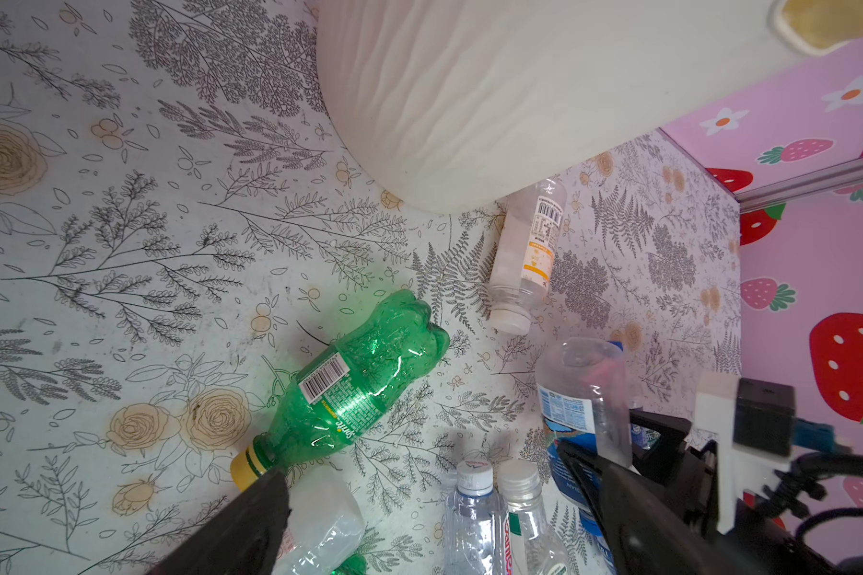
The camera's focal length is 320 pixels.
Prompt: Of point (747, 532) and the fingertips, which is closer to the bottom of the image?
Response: Point (747, 532)

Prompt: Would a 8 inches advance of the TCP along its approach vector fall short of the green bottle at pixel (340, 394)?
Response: No

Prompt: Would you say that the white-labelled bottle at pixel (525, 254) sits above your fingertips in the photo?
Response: Yes

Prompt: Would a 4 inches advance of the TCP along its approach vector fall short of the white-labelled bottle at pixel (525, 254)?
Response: Yes

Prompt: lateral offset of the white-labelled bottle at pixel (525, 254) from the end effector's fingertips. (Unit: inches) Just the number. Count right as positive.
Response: +3.1

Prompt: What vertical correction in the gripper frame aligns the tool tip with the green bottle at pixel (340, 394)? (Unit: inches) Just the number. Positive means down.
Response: +2.1

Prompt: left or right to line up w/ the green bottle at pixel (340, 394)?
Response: left

